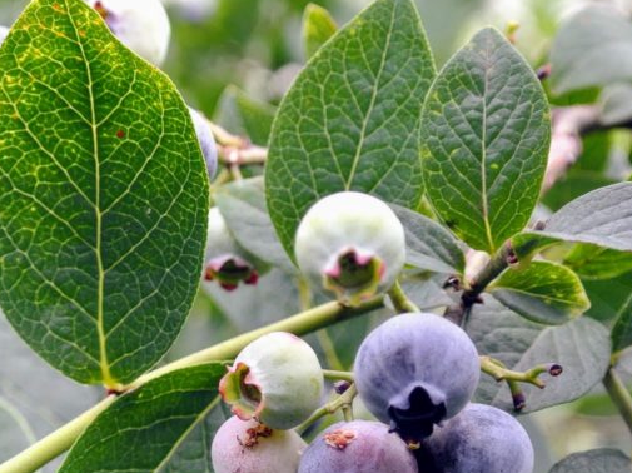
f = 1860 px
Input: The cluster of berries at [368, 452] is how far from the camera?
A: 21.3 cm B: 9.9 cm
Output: A
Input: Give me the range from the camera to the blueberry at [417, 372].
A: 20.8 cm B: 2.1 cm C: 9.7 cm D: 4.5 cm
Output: A
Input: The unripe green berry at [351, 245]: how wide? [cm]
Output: 1.3 cm
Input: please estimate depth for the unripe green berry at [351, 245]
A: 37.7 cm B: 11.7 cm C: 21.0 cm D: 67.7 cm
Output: C
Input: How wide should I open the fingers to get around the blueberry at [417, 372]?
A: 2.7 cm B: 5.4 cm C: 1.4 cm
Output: C
